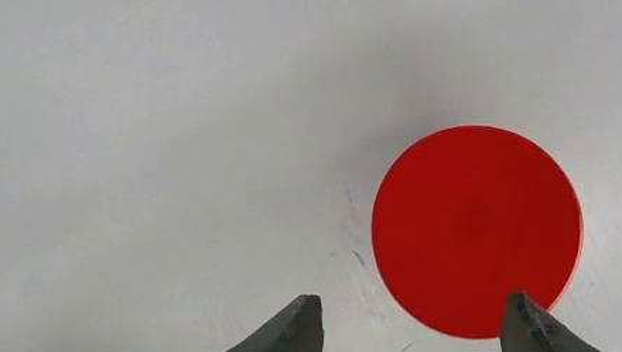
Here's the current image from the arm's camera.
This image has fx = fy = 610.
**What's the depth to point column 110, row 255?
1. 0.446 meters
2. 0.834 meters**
1

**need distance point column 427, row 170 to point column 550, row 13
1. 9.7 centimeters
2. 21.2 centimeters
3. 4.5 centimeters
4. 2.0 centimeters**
2

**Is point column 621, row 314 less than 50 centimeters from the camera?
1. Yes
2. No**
1

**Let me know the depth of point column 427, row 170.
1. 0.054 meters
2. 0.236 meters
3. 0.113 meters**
2

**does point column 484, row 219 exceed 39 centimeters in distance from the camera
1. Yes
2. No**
2

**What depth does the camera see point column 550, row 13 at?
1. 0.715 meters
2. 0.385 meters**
2

